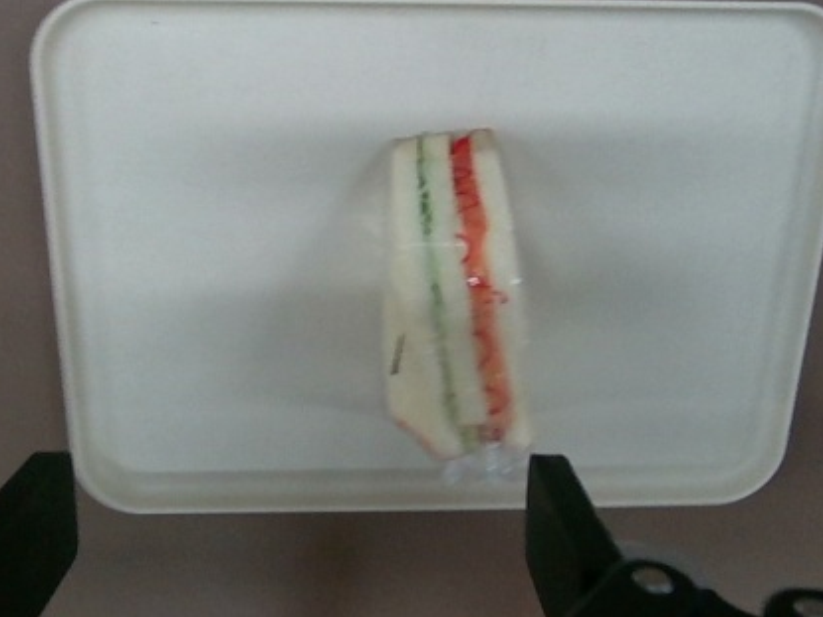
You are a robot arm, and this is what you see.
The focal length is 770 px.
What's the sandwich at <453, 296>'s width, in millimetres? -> 62mm
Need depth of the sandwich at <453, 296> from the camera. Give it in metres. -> 0.323m
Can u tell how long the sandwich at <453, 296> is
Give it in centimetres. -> 15.2cm
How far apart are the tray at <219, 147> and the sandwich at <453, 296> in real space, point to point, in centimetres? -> 13.1cm
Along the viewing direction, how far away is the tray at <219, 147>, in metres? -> 0.364m
